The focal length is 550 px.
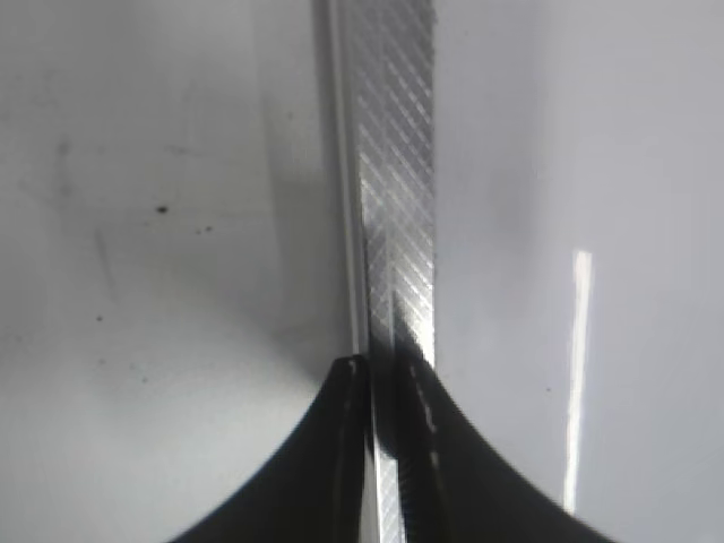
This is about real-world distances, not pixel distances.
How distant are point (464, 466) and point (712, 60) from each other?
0.383 feet

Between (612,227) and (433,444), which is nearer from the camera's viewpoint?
(433,444)

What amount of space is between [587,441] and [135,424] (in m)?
0.12

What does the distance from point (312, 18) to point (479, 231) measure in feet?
0.19

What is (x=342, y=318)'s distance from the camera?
0.432 ft

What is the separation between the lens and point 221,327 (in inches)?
4.91

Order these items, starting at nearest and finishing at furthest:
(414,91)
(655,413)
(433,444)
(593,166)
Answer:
(433,444) < (414,91) < (593,166) < (655,413)

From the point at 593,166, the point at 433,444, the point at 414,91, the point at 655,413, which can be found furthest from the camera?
the point at 655,413

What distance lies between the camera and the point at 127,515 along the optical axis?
13.4cm

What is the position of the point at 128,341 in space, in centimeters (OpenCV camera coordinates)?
(-5.0, 1.9, 12.0)

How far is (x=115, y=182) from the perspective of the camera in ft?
0.36

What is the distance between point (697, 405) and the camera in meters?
0.17

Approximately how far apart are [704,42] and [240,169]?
111 millimetres

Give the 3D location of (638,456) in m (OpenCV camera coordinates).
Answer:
(0.083, 0.061, 0.169)

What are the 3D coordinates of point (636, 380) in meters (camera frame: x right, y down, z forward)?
(0.077, 0.036, 0.158)

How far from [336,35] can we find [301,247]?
4.4 cm

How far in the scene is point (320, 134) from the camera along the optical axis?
0.12 metres

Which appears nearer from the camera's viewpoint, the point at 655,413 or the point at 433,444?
the point at 433,444

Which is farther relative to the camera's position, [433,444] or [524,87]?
[524,87]

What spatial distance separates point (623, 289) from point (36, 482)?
0.488ft

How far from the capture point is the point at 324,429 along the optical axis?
8.8 cm

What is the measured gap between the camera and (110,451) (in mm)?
127

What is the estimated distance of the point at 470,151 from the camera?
4.89 inches
